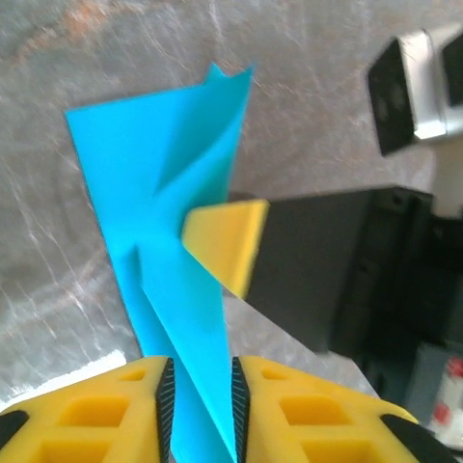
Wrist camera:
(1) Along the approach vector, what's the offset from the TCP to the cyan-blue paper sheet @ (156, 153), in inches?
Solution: 2.9in
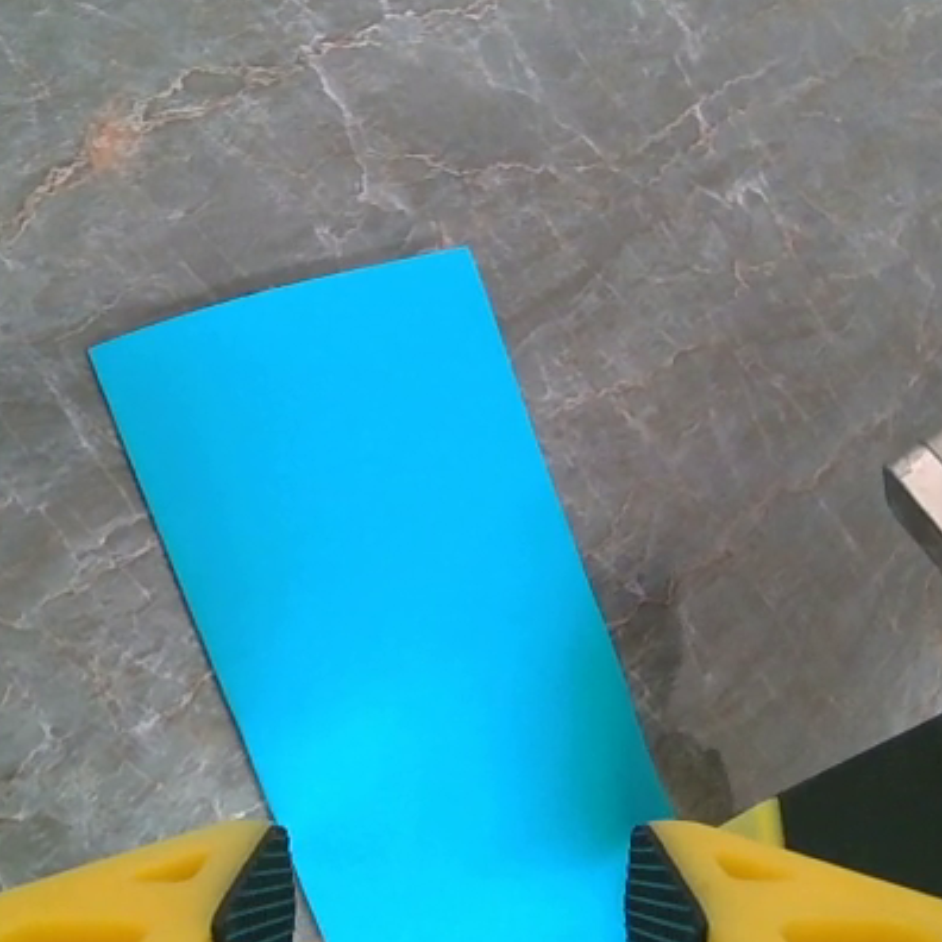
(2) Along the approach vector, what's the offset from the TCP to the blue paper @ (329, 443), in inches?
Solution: 5.2in
